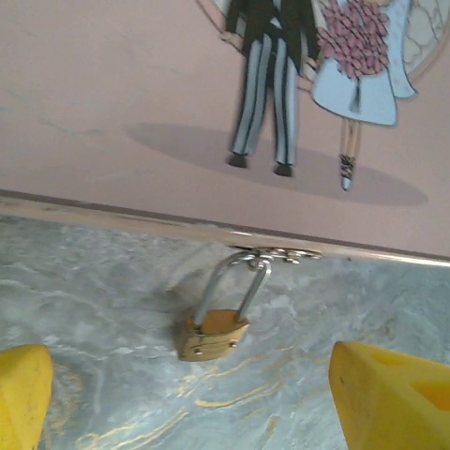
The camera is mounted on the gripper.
- the brass padlock @ (210, 335) left-right offset: 0.01 m to the right
- the brass padlock @ (210, 335) distance from lens: 0.16 m
